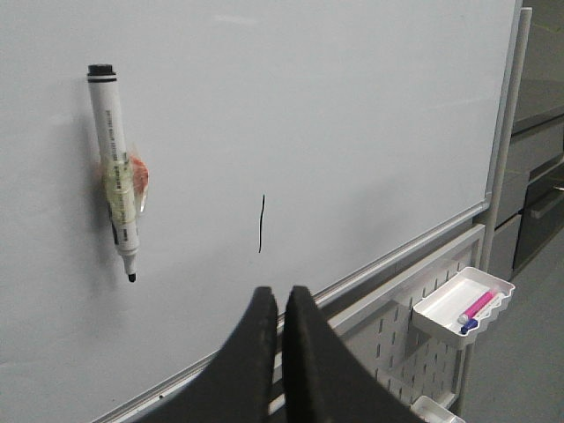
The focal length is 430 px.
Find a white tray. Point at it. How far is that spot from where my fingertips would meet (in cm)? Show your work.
Where the fingertips would meet: pixel (281, 317), depth ≈ 11.6 cm
White tray: pixel (437, 312), depth ≈ 69.3 cm
Forward = object depth - fingertip depth = 69.3 - 11.6 = 57.7 cm
Right of the fingertips ≈ 24.6 cm
Down from the fingertips ≈ 15.4 cm
Total distance = √(forward² + right² + down²) = √(57.7² + 24.6² + 15.4²) = 64.6 cm
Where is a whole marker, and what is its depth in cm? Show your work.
Location: (102, 81)
Edge pixels: (101, 64), (134, 280)
Apparent size = √((134 - 101)² + (280 - 64)²) = 219 px
Actual size ≈ 13.5 cm
Depth = focal length · actual size / apparent size = 430 · 13.5 / 219 = 26.5 cm
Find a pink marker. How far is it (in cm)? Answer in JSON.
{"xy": [490, 294], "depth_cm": 73.8}
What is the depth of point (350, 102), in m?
0.43
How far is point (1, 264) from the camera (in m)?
0.24
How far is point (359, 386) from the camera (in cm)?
7.0
